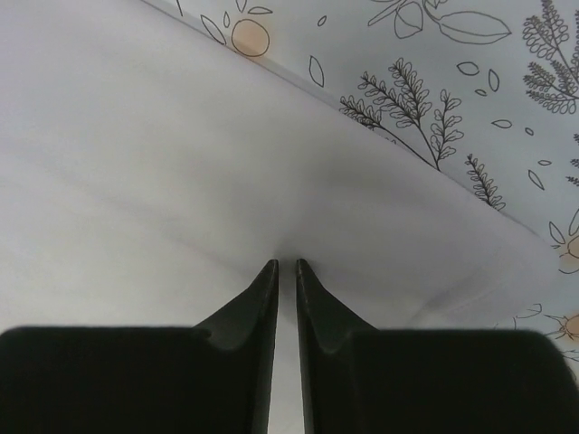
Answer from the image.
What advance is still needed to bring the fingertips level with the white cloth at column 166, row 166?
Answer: 2.6 centimeters or so.
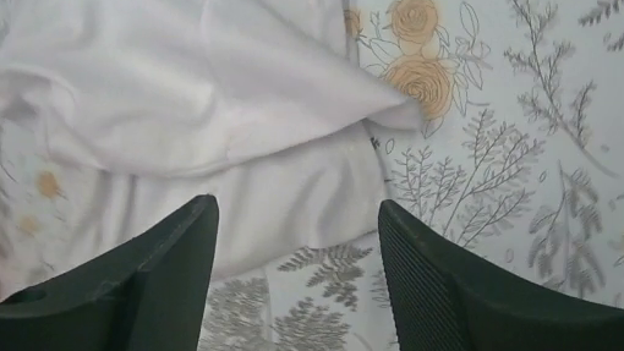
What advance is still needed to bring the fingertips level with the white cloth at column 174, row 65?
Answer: 14.5 centimeters or so.
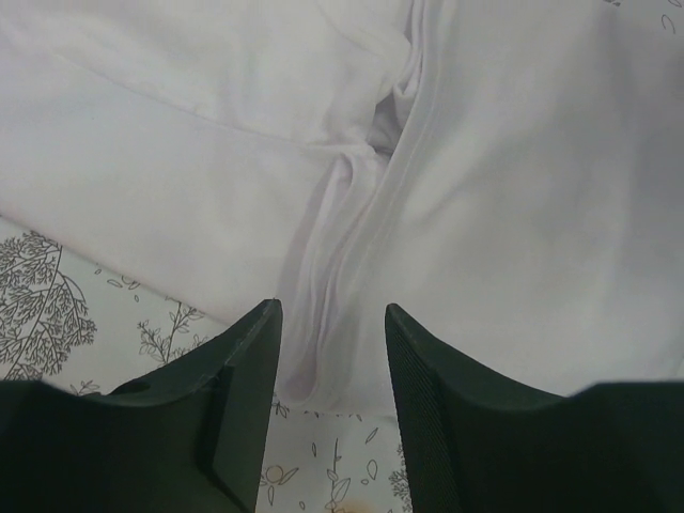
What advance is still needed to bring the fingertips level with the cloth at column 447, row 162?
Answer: 7.0 centimeters or so.
